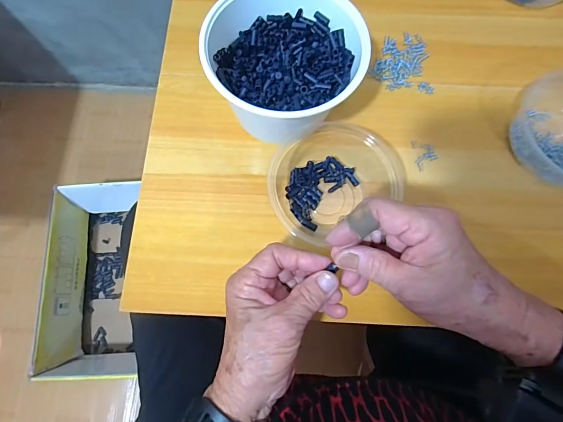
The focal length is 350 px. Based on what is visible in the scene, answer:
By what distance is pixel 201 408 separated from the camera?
0.271m

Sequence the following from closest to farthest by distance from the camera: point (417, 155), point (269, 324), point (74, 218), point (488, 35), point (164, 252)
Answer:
point (269, 324) → point (164, 252) → point (417, 155) → point (488, 35) → point (74, 218)

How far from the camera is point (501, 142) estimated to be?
0.447 metres

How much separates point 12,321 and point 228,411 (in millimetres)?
856

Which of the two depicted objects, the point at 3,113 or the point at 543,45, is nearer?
the point at 543,45

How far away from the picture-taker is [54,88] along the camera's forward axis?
1.019m

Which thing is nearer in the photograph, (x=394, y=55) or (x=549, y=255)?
(x=549, y=255)

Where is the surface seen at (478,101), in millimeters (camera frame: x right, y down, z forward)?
(257, -147, 462)

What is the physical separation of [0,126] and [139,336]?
95.4 centimetres

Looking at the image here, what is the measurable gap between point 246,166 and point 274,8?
0.617ft

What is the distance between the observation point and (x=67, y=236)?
773 millimetres

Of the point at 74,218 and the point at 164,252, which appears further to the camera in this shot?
the point at 74,218

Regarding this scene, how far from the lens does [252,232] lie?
404mm

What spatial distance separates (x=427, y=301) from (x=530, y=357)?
7.5 cm

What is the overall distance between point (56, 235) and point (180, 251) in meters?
0.504

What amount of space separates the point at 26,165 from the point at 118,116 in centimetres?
27.4

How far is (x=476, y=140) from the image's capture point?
453 millimetres

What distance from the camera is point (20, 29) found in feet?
2.544

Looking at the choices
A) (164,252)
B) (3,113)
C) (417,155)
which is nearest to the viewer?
(164,252)

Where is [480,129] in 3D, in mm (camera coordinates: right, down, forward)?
(254, -107, 454)

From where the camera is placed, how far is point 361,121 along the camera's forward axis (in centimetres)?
45.2

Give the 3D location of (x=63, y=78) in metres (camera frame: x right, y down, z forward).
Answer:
(-0.657, -0.400, 0.986)

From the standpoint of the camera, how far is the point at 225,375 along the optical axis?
10.84 inches
